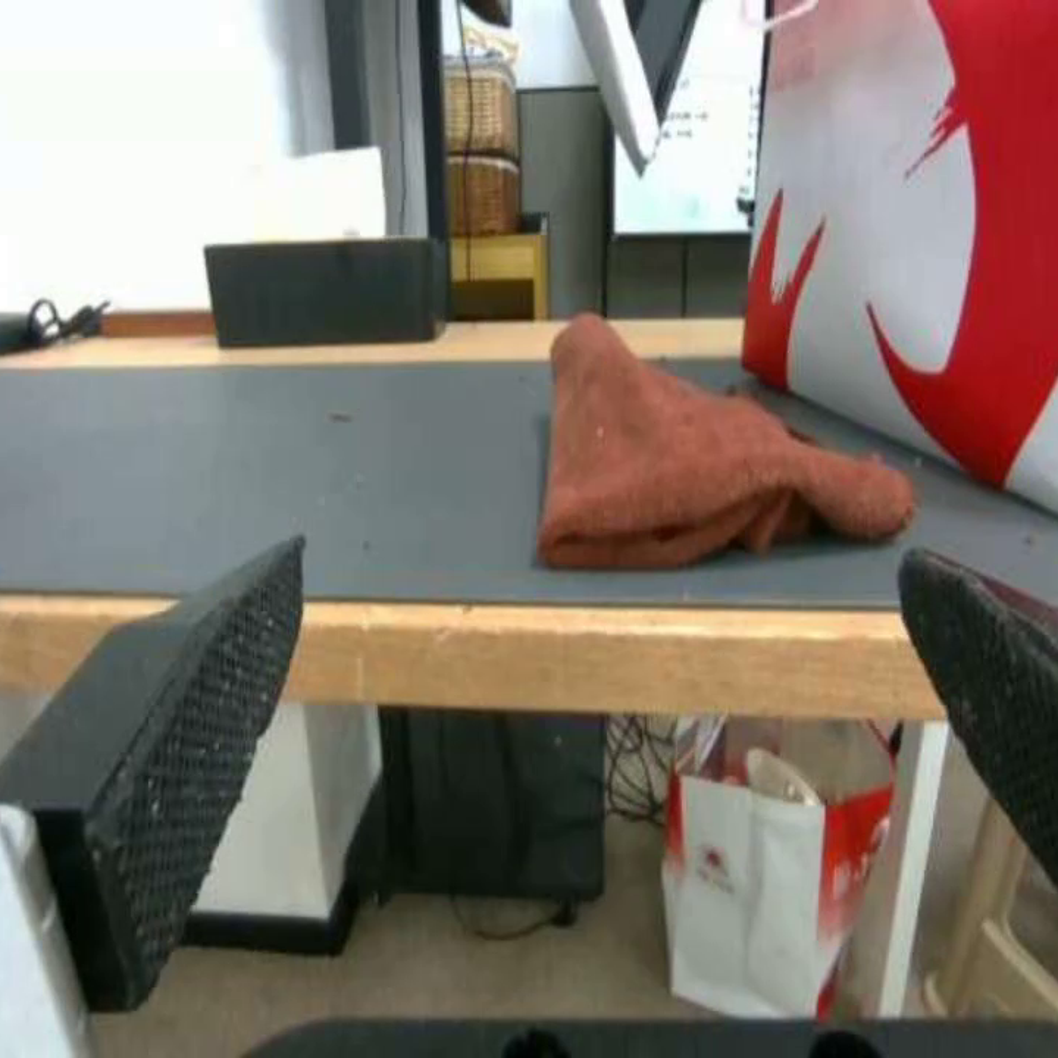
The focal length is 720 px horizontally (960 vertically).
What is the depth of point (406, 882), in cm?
124.5
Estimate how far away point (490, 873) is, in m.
1.230
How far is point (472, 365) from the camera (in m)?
0.623
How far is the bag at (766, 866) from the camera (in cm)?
101.1
